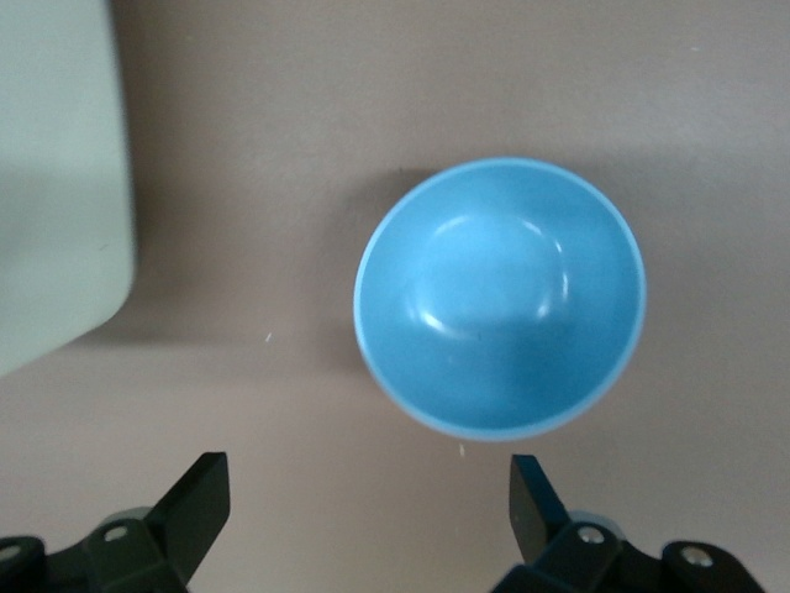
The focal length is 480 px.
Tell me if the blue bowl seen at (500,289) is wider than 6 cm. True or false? true
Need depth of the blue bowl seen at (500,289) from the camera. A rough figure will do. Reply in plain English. The blue bowl seen at (500,289) sits about 26 cm away.
